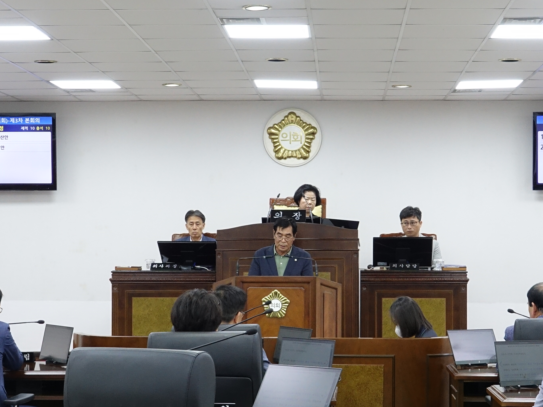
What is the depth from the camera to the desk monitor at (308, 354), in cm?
660.7
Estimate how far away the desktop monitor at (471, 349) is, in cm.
817.0
